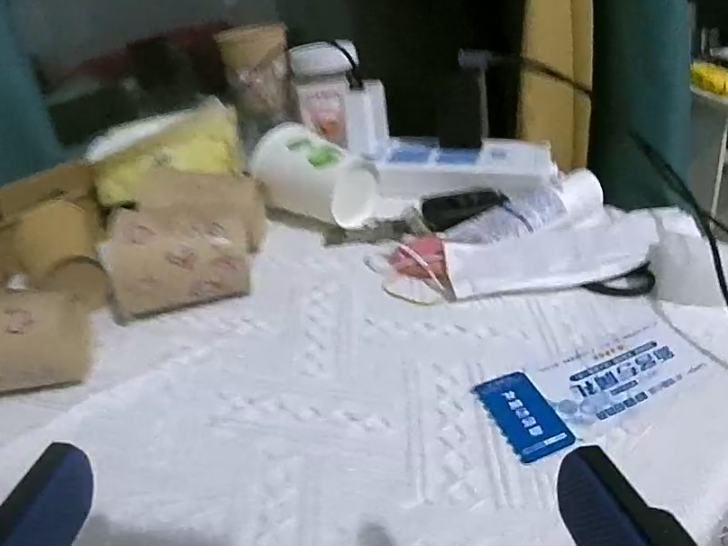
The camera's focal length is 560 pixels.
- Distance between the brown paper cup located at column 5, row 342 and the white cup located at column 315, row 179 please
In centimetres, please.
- 23.6 cm
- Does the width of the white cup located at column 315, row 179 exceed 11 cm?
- No
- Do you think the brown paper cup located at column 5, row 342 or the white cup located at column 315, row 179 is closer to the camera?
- The brown paper cup
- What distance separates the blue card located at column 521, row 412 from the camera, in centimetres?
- 24.0 cm
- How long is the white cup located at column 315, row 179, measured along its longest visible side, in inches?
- 4.1 in
